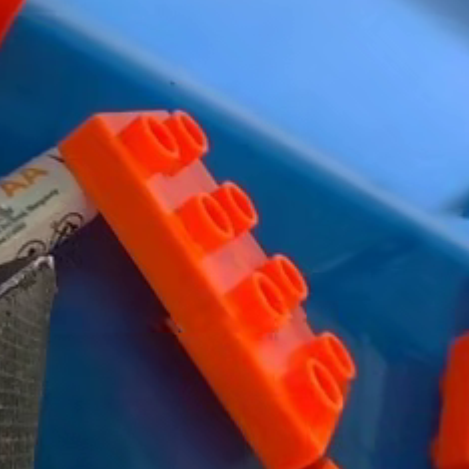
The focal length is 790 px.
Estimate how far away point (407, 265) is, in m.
0.18
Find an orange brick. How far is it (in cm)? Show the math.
Position in the image: (279, 375)
Edges: (112, 114), (327, 438)
Size in pixels = √((327 - 112)² + (438 - 114)²) = 389 px
Physical size ≈ 6.3 cm
Depth = focal length × physical size / size in pixels = 790 × 6.3 / 389 = 12.8 cm
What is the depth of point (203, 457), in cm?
13.2
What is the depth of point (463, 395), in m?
0.16
